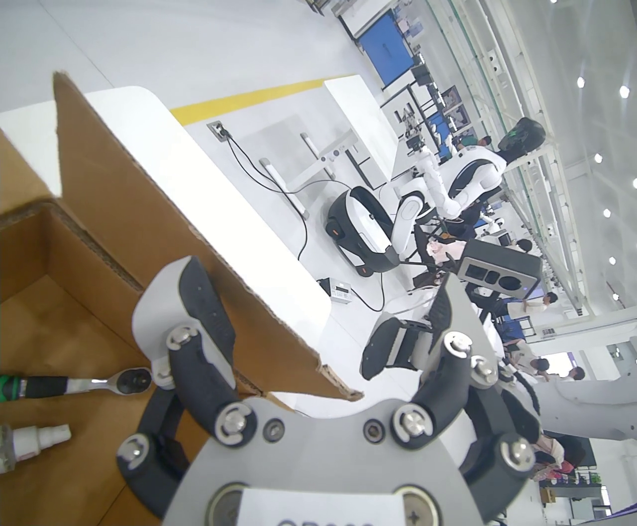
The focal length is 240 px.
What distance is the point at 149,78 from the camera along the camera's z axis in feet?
3.77

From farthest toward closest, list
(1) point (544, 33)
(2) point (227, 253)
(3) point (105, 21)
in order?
(1) point (544, 33) > (3) point (105, 21) > (2) point (227, 253)

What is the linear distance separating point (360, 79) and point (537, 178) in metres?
5.72

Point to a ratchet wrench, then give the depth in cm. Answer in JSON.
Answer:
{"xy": [100, 383], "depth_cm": 23.5}

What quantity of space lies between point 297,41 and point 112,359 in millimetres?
3841

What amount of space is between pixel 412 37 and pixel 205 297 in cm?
734.7

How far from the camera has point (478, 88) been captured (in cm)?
513.9

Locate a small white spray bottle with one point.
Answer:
(30, 440)

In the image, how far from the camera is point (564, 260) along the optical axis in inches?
212.85

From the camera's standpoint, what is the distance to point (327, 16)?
437.1 centimetres

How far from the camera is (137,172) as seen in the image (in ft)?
0.32

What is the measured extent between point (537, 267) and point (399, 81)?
6616mm

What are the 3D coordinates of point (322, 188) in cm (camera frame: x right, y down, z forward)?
(-1.5, -64.5, 205.0)

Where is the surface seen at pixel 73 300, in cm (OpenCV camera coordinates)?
(-27.9, 4.1, 24.7)

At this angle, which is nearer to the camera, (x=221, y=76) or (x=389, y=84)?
(x=221, y=76)

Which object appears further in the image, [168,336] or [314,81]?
[314,81]

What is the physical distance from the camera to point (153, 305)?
0.08m

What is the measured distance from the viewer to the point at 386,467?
53 millimetres

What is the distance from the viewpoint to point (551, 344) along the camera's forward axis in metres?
5.46
